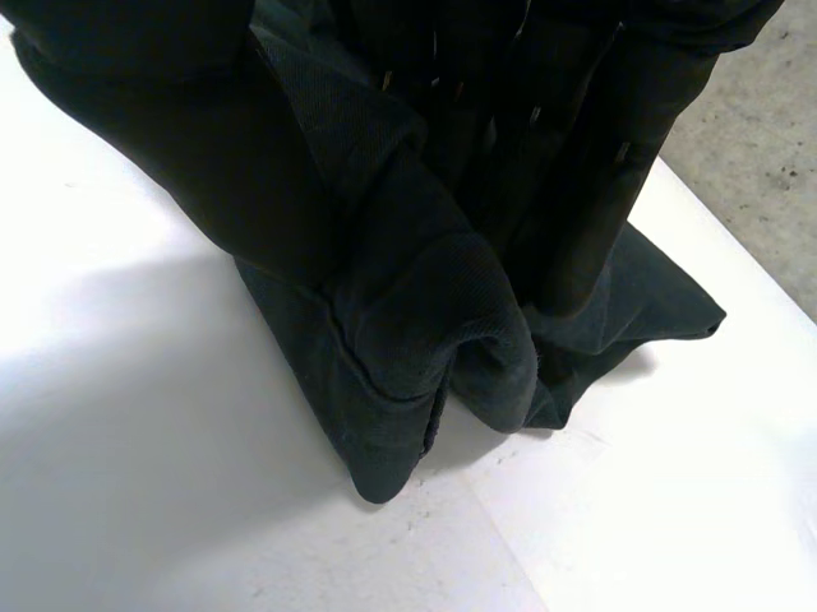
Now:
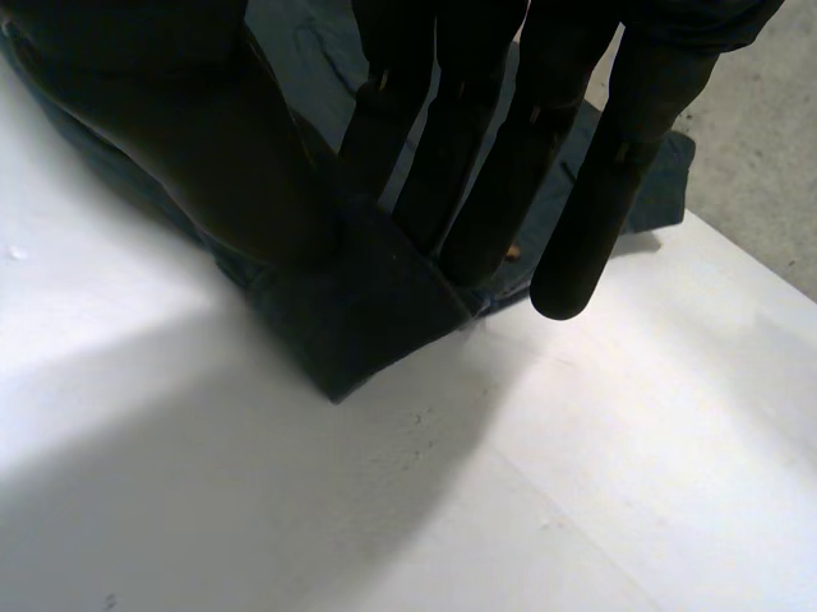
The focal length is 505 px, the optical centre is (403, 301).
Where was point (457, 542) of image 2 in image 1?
out of view
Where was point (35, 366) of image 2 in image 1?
[22, 361]
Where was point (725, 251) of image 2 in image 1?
[798, 330]
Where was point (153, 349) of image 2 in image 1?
[152, 360]
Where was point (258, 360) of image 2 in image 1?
[260, 390]
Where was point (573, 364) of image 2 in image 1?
[603, 442]
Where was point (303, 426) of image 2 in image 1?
[291, 475]
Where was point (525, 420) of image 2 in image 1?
[536, 503]
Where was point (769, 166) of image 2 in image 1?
out of view
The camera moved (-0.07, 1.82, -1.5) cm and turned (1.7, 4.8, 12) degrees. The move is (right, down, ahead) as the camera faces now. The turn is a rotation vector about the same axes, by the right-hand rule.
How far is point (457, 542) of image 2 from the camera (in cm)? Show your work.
In image 1: out of view, so can't triangulate
Depth by eye ~ 12.8 cm
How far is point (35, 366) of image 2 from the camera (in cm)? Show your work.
In image 1: (22, 361)
Lens distortion: small
Without the rotation = (22, 361) rotated by (-1.7, -4.8, -12) degrees = (-27, 470)
Shift in y = 470 - 366 = 104 px
Pixels from centre = 470 - 301 = 169 px
Depth = (focal length * move down - pixels from centre * move ahead) / shift = (505 * 1.82 - 169 * (-1.5)) / 104 = (919.1 - (-253.5)) / 104 = 1172.6 / 104 = 11.3 cm
